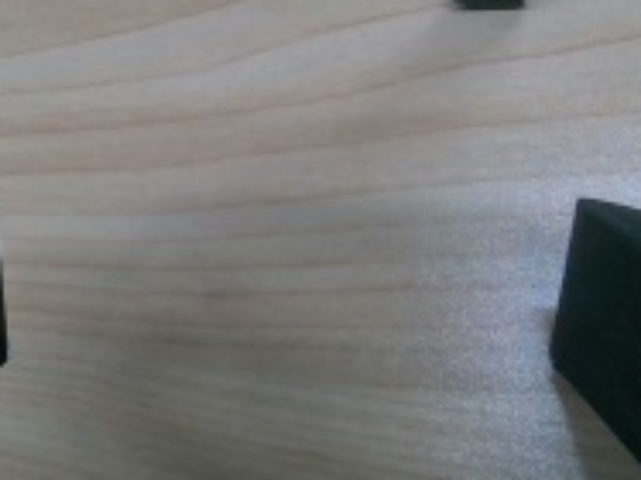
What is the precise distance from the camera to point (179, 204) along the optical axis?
18.2 cm

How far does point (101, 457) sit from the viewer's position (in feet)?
0.525

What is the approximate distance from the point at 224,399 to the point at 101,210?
5.8 centimetres

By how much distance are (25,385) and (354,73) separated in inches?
4.40

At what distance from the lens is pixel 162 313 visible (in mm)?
172

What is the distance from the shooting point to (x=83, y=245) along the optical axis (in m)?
0.180

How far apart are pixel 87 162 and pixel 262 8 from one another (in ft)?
0.215

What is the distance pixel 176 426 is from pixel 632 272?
100 mm

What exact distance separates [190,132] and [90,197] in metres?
0.031

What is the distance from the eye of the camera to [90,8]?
0.705 ft

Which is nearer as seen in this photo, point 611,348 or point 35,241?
point 611,348

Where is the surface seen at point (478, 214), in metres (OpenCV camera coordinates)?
(0.034, -0.006, 0.173)

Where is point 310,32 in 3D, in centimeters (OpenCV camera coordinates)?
(-0.3, -5.6, 20.1)

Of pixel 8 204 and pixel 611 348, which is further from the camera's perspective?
pixel 8 204

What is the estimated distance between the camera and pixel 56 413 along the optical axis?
16.5 cm

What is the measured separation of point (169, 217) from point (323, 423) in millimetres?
61

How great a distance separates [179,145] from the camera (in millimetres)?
189

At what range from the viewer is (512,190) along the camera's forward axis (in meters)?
0.175

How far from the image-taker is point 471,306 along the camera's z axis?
0.165 meters

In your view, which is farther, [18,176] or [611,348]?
[18,176]

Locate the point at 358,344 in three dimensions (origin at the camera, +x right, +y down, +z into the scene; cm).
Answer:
(0.7, 2.2, 16.4)
